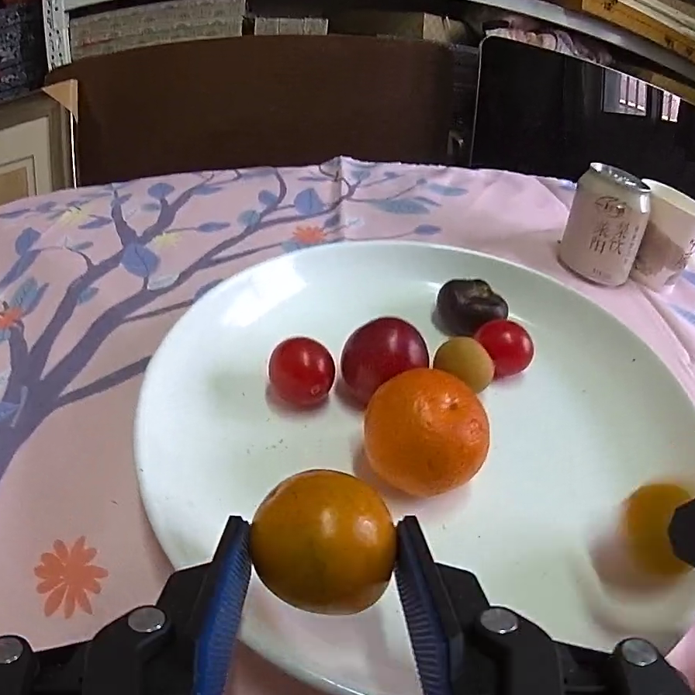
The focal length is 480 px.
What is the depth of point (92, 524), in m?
0.170
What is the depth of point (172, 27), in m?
0.731
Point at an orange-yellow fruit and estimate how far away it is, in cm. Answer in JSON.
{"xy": [325, 562], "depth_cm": 10.1}
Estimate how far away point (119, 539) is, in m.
0.167
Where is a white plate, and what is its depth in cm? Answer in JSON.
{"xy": [189, 399], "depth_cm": 18.9}
